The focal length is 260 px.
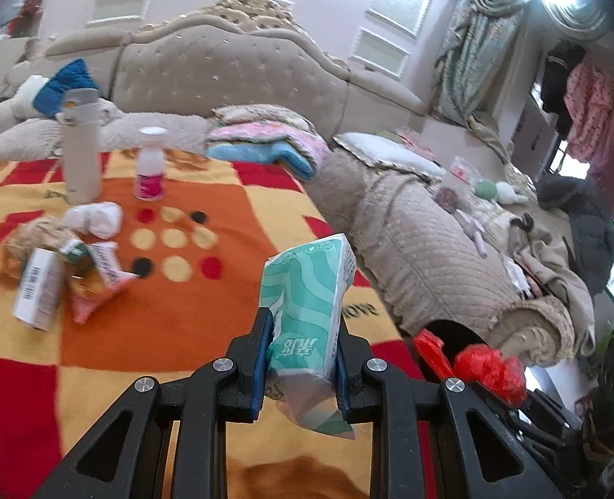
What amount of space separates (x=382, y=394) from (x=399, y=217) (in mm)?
1084

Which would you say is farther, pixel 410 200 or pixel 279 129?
pixel 410 200

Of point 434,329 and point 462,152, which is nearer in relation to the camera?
point 434,329

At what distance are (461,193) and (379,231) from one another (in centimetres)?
47.3

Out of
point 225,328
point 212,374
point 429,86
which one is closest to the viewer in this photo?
point 212,374

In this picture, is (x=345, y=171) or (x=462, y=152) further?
(x=462, y=152)

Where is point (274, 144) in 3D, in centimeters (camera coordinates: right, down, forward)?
(-12.4, -40.5, 95.1)

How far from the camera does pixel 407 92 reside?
5.496 feet

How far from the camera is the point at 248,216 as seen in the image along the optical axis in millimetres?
382

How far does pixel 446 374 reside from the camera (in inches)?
6.61

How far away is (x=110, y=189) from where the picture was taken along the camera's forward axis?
12.89 inches

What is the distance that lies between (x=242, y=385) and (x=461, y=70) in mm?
2256

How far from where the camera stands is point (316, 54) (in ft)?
4.399

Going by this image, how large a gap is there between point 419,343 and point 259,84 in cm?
152.9

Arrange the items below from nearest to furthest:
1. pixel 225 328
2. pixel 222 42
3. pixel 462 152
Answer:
pixel 225 328, pixel 222 42, pixel 462 152

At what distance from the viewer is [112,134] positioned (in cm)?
79.9

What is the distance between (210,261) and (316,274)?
0.212 metres

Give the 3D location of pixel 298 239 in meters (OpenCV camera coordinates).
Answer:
(-0.013, -0.014, 0.371)

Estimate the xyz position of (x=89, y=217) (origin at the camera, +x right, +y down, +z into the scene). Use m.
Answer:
(-0.258, -0.040, 0.231)

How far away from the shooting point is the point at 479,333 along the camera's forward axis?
25.12 inches

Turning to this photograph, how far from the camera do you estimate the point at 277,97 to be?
134.9 centimetres

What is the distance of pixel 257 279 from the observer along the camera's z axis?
0.282 metres

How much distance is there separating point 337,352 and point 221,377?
41 mm
